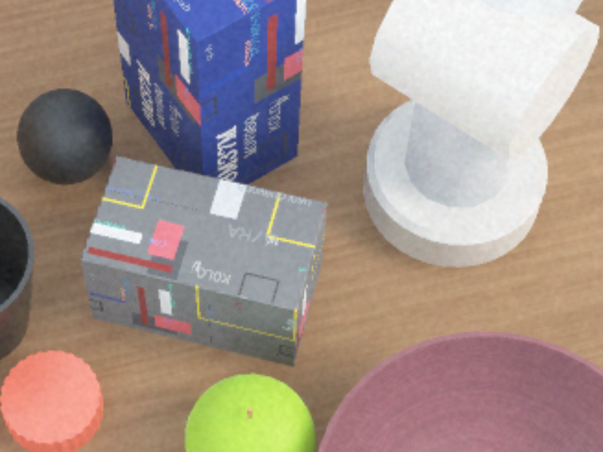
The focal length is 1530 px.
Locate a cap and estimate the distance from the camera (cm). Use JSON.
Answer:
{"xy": [52, 403], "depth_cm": 82.8}

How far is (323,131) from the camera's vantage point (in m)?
0.94

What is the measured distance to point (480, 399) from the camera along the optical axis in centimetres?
83.3

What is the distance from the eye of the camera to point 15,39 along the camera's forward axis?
0.97 metres

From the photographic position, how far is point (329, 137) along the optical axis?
3.079 feet

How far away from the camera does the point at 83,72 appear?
3.140 feet

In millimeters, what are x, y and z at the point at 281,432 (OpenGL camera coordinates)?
(-10, -105, -781)

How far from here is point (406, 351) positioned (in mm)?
803

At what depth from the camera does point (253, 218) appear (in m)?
0.82

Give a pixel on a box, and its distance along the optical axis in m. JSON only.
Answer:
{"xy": [203, 261], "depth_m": 0.812}

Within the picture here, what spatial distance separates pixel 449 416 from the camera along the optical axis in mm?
834
